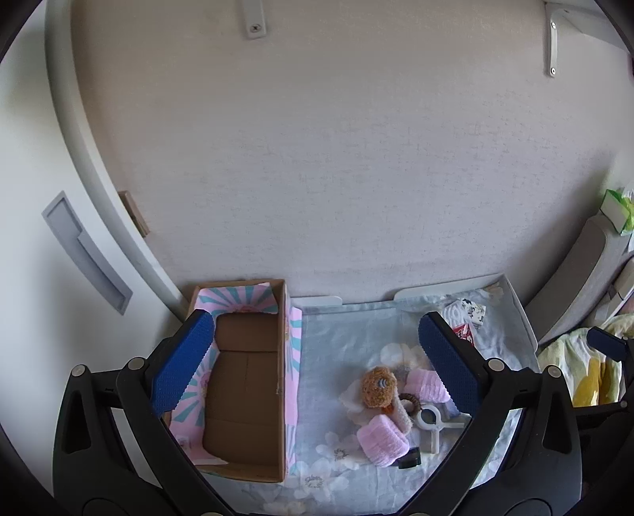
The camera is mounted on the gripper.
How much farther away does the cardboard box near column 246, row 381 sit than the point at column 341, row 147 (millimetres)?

about 129 millimeters

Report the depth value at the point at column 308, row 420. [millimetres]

about 321 millimeters

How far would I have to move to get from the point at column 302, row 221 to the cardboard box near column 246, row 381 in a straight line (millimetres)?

about 290 millimeters

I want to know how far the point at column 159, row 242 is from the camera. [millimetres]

about 334 millimeters

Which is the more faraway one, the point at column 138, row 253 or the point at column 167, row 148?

the point at column 138, row 253

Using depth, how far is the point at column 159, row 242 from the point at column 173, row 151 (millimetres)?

about 161 millimeters

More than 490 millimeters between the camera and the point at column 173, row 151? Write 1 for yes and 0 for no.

0

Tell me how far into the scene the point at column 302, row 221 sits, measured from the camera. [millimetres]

about 312 millimeters

